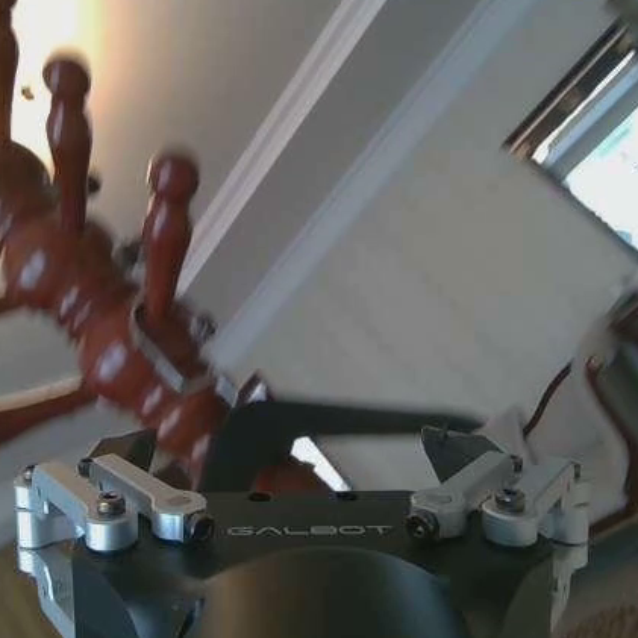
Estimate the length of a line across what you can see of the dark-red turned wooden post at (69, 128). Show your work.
Real size ≈ 11.7 cm
Edges: (66, 57), (75, 233)
Apparent size = √((75 - 66)² + (233 - 57)²) = 176 px
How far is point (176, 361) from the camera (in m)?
0.387
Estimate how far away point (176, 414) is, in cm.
37.9
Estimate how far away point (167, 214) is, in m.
0.336
